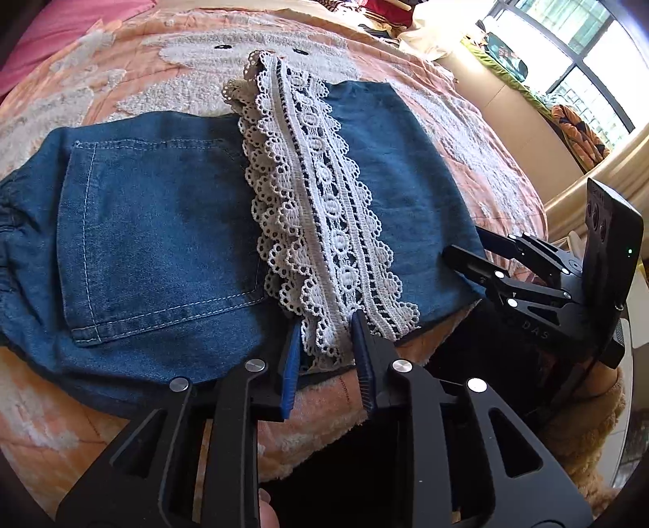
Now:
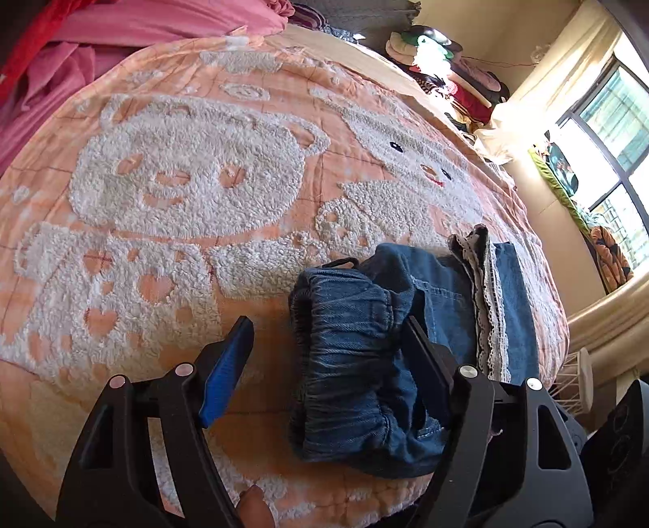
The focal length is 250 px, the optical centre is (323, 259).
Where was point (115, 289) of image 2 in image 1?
out of view
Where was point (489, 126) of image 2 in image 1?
[413, 27]
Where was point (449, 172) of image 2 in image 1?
[307, 50]
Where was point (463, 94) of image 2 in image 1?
[375, 3]
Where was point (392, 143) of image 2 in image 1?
[219, 46]
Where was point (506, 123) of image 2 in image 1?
[429, 20]
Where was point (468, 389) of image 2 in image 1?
on the gripper
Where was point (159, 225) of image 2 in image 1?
out of view
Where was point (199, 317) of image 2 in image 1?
out of view
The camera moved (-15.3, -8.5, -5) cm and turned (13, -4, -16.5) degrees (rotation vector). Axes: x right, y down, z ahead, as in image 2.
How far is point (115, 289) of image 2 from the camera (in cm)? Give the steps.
Same point in image 1: out of view, so can't triangulate
Depth by eye ≈ 10.4 cm
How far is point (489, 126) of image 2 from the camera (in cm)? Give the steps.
Same point in image 1: (413, 27)
Lens distortion: too large to triangulate
Depth by eye ≈ 143.5 cm
